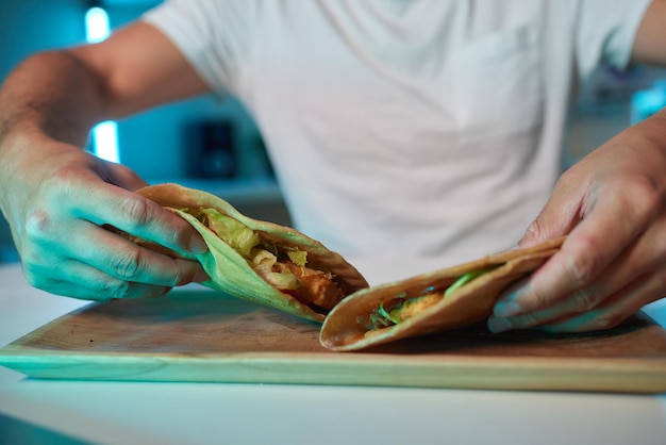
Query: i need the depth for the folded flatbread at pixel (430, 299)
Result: It's 0.559 meters away.
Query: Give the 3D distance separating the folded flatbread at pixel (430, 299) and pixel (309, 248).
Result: My estimate is 0.101 meters.
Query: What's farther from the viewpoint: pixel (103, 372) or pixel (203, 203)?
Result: Pixel (203, 203) lies farther out.
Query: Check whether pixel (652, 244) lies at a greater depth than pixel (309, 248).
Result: No
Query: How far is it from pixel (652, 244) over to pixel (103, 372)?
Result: Looks like 0.331 meters.
